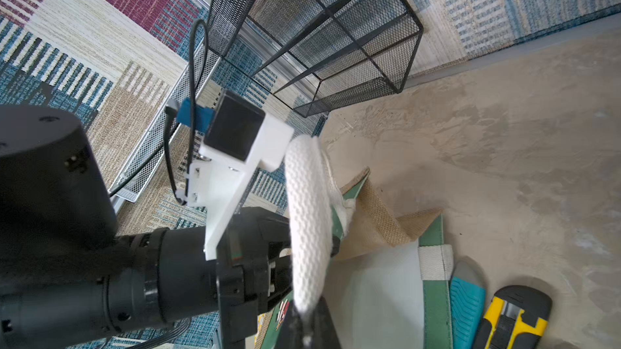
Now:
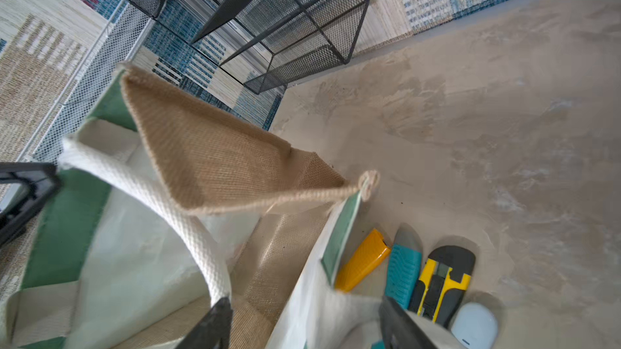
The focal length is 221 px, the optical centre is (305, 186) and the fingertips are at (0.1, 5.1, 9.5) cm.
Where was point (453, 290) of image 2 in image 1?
[527, 335]
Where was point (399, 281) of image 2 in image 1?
[460, 316]
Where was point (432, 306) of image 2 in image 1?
[501, 348]
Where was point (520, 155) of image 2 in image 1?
[604, 193]
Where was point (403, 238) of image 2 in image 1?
[464, 272]
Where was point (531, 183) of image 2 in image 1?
[619, 225]
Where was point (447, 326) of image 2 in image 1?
out of view
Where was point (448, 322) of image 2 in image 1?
out of view
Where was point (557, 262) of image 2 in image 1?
out of view
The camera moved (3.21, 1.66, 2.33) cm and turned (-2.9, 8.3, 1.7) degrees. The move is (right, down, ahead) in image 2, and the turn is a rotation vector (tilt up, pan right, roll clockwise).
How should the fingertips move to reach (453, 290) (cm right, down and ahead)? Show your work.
Match in image 1: (527, 335)
Lens distortion: small
Without the rotation = (527, 335) rotated by (2.9, -8.3, -1.7) degrees = (469, 298)
Parallax in x = 469 − 453 = 16 px
Pixels from centre = 469 − 305 = 164 px
Depth = (focal length × move right − pixels from centre × move ahead) ÷ parallax = (221 × 3.21 − 164 × 2.33) ÷ 16 = (709.41 − 382.12) ÷ 16 = 327.29 ÷ 16 = 20.5 cm
Right of the camera ≈ 13.8 cm
Down from the camera ≈ 9.0 cm
Offset = (right, down, depth) − fingertips = (13.8, 9.0, 20.5) − (0.1, 5.1, 9.5) = (13.7, 3.9, 11.0) cm
Between the fingers? no
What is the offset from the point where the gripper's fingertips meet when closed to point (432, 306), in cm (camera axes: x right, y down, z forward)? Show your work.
Match in image 1: (501, 348)
Lens distortion: small
Without the rotation = (501, 348) rotated by (2.9, -8.3, -1.7) degrees = (449, 311)
Parallax in x = 449 − 432 = 17 px
Pixels from centre = 449 − 305 = 144 px
Depth = (focal length × move right − pixels from centre × move ahead) ÷ parallax = (221 × 3.21 − 144 × 2.33) ÷ 17 = (709.41 − 335.52) ÷ 17 = 373.89 ÷ 17 = 22.0 cm
Right of the camera ≈ 12.7 cm
Down from the camera ≈ 11.2 cm
Offset = (right, down, depth) − fingertips = (12.7, 11.2, 22.0) − (0.1, 5.1, 9.5) = (12.6, 6.1, 12.5) cm
Between the fingers? no
